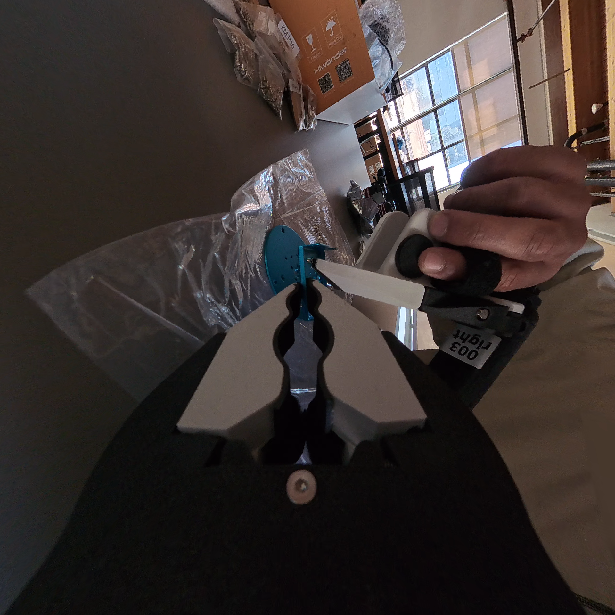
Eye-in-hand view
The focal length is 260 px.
pixel (x=545, y=54) z-depth:
4.040 metres.
pixel (x=186, y=93) depth estimate:
0.148 metres.
farthest of the dark grey tabletop located at (x=100, y=139) and the pale wall located at (x=442, y=20):
The pale wall.
pixel (x=426, y=309) range from camera:
0.149 metres.
distance from camera to pixel (x=575, y=191):
0.138 metres.
pixel (x=363, y=5) depth from viewpoint:
0.457 metres.
pixel (x=609, y=83)-pixel (x=173, y=541) closer to camera:
Pixel (x=173, y=541).
